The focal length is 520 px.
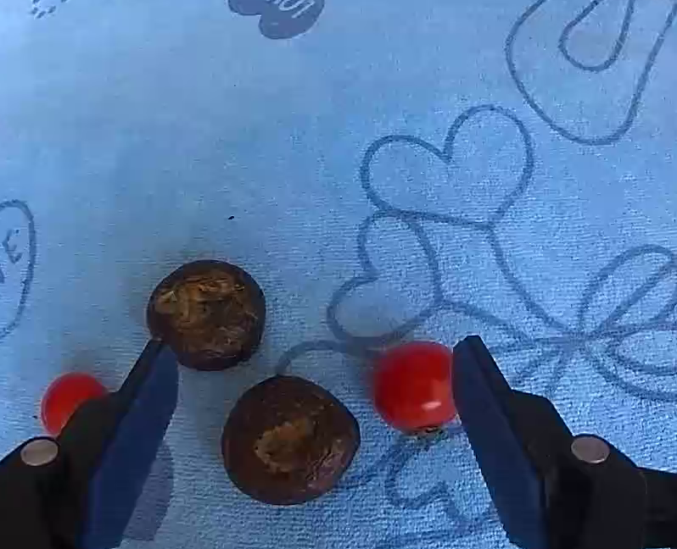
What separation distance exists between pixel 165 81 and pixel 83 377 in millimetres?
168

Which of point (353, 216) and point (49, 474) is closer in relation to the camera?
point (49, 474)

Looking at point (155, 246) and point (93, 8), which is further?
point (93, 8)

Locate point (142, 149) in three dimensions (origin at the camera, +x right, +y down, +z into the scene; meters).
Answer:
(-0.094, -0.059, 0.234)

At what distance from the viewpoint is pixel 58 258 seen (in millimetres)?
209

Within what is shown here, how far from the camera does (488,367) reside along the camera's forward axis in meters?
0.105

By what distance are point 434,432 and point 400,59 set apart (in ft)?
0.586

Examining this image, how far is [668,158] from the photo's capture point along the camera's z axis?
19.9cm

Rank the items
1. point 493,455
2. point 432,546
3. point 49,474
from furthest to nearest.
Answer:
1. point 432,546
2. point 493,455
3. point 49,474

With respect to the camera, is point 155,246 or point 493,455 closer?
point 493,455

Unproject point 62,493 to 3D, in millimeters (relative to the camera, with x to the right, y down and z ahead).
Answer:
(-42, 36, 69)

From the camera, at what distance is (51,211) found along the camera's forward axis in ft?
0.728

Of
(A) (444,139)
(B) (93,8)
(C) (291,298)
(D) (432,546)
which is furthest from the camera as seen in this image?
(B) (93,8)

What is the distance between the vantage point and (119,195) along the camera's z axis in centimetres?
22.2

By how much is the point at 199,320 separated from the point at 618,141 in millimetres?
191

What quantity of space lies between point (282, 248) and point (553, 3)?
0.215m

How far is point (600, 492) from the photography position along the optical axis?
0.224 ft

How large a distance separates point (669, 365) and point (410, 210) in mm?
117

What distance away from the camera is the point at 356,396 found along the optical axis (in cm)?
17.0

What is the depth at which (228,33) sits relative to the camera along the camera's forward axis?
0.274 m

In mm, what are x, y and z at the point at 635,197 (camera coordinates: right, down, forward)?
(125, -29, 192)

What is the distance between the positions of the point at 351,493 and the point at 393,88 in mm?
177

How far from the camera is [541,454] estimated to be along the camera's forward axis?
78 mm
